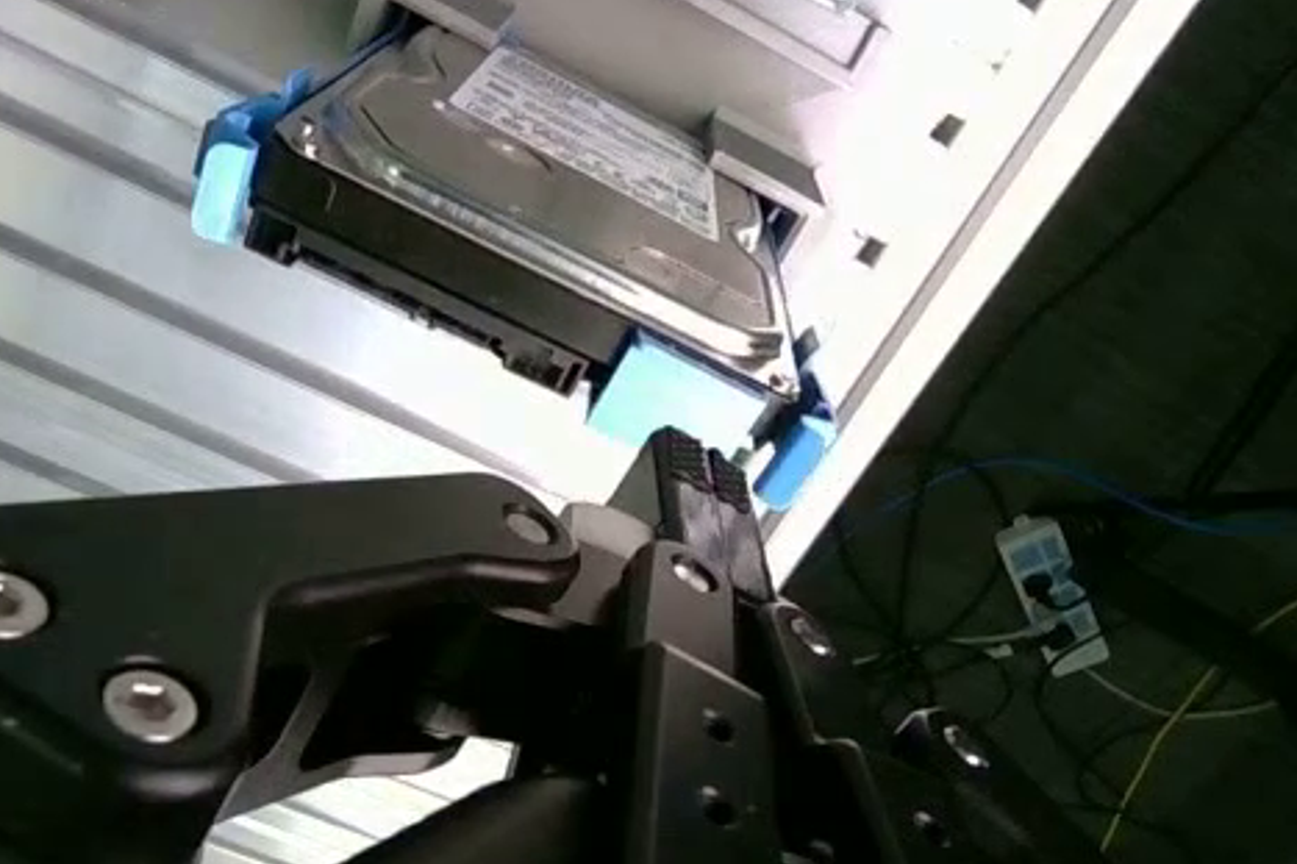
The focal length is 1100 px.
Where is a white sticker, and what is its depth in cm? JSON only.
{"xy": [537, 106], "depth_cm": 24.8}
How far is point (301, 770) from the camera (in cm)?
10.0
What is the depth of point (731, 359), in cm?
19.3
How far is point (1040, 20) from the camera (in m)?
0.296
